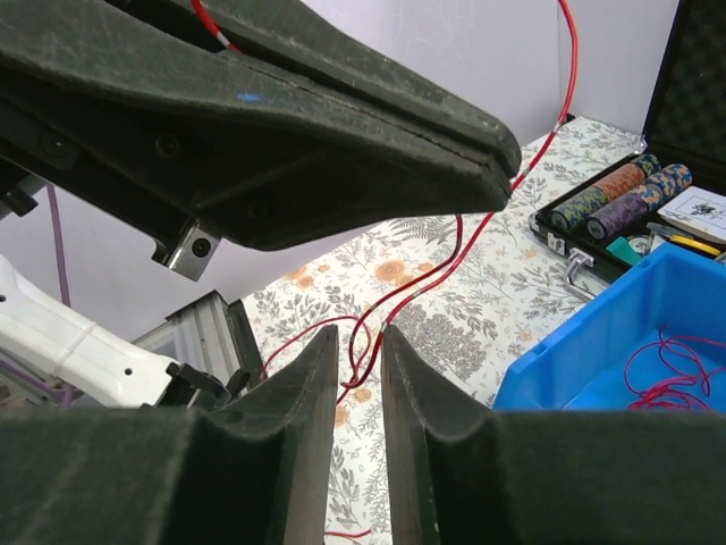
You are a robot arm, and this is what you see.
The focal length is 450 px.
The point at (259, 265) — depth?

around 78.3 cm

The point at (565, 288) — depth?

around 55.5 cm

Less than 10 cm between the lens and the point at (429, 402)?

yes

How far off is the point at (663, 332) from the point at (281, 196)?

around 48.8 cm

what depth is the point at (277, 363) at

around 61.3 cm

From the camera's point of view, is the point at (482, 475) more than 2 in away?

no

